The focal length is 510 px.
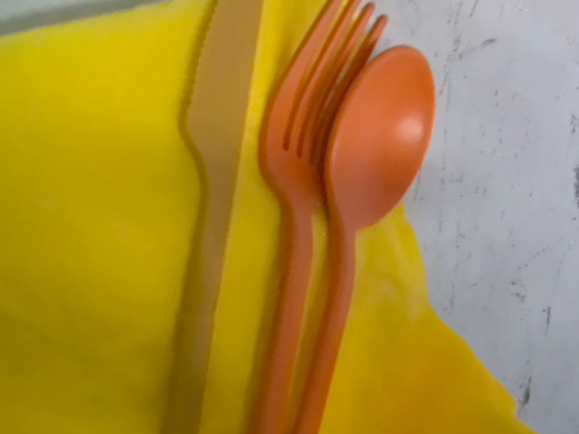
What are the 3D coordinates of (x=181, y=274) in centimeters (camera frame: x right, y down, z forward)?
(-2.3, 1.2, 10.9)

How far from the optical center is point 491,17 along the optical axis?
21.6cm

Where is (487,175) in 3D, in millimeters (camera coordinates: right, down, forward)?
(76, -14, 207)

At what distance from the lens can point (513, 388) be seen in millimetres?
216

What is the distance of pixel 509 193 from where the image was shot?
8.67 inches

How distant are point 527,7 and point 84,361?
0.744ft

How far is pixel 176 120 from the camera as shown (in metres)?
0.112

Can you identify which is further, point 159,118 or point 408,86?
point 408,86

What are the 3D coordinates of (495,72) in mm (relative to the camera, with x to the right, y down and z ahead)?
(80, -51, 215)

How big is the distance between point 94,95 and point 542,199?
20.8cm

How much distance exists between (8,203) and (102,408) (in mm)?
39

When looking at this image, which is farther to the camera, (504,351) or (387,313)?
(504,351)

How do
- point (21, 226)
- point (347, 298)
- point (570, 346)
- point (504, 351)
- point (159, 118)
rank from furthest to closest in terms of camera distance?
point (570, 346)
point (504, 351)
point (347, 298)
point (159, 118)
point (21, 226)

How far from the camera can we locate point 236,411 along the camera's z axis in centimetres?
11.5

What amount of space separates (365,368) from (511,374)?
0.105m

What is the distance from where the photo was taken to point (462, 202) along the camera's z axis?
19.4 cm

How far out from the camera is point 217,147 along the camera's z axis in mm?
116

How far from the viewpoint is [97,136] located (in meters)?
0.099

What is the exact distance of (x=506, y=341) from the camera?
0.697 ft

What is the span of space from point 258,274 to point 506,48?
156 millimetres

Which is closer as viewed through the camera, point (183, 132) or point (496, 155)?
point (183, 132)

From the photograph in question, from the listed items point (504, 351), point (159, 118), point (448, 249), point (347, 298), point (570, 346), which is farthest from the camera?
point (570, 346)
